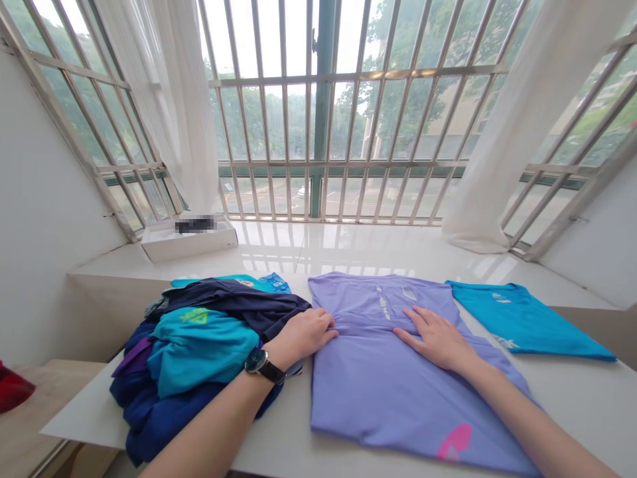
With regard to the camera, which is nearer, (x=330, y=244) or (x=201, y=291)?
(x=201, y=291)

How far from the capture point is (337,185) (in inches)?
43.19

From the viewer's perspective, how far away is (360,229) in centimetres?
126.8

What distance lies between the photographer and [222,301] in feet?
1.239

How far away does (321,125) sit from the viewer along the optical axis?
0.985m

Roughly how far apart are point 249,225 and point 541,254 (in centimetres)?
136.2

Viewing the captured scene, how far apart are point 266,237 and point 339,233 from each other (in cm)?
49.0

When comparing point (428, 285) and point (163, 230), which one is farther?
point (163, 230)

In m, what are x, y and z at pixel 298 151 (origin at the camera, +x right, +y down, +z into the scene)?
(-0.113, -0.618, 1.095)

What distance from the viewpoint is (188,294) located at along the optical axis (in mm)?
398

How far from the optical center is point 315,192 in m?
1.179

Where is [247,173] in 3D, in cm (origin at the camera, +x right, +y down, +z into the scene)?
(-39.9, -47.6, 109.7)

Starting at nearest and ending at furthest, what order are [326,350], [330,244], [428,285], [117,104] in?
[326,350] < [428,285] < [117,104] < [330,244]

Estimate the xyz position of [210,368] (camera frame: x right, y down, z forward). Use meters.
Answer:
(-0.162, 0.253, 0.291)

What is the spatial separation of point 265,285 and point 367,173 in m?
0.874

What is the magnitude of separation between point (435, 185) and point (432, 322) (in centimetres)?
94.2

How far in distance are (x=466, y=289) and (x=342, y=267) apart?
96.6cm

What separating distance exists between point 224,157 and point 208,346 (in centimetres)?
106.5

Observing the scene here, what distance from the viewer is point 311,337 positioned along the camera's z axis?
0.354 m

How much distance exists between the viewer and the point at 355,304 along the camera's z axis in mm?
514

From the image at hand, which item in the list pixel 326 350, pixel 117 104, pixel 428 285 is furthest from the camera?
pixel 117 104

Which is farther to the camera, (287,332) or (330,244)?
(330,244)

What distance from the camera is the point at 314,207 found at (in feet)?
4.029
